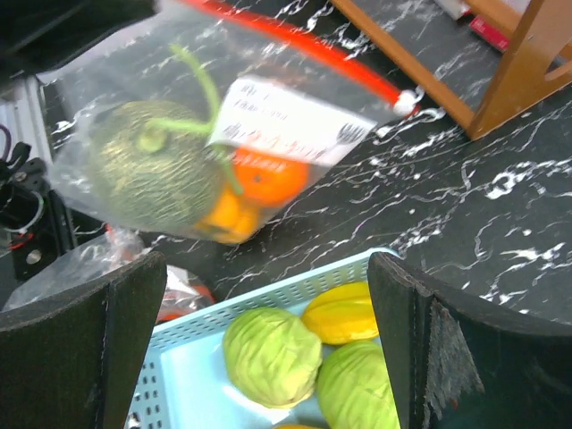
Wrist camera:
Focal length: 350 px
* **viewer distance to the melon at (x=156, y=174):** 28.1 cm
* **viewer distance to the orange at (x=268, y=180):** 28.9 cm
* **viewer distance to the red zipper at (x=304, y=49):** 22.7 cm
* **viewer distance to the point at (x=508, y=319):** 7.3 cm
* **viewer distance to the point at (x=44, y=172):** 54.1 cm
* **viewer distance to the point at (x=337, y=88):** 25.4 cm
